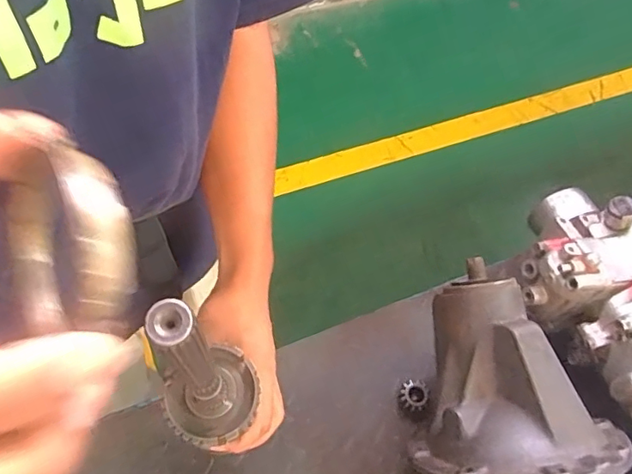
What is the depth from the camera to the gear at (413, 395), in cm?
59.1
